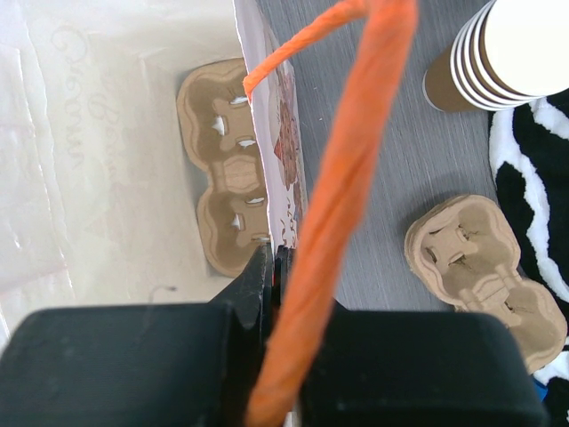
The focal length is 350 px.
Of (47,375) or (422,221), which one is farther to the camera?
(422,221)

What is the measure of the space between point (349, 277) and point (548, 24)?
0.974 ft

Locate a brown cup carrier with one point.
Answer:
[227,169]

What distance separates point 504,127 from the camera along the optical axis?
0.39 metres

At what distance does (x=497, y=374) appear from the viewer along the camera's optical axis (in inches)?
1.22

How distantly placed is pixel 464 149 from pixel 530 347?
0.773ft

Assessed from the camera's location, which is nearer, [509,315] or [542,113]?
[542,113]

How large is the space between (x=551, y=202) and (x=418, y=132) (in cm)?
16.0

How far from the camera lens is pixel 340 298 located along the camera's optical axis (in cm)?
42.5

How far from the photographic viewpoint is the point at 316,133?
0.40 meters

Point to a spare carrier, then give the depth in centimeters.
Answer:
(485, 267), 37.9 centimeters

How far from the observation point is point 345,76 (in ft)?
1.28

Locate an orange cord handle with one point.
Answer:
(347, 178)

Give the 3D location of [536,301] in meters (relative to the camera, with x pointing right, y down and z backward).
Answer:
(0.273, 0.096, -0.375)

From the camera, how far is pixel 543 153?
0.37 metres

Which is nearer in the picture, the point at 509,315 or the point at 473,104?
the point at 473,104

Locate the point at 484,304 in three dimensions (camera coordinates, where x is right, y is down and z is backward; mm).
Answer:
(212, 97, -368)

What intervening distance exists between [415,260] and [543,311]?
159 millimetres

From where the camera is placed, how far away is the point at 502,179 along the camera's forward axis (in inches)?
15.64

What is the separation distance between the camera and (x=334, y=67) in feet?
1.28
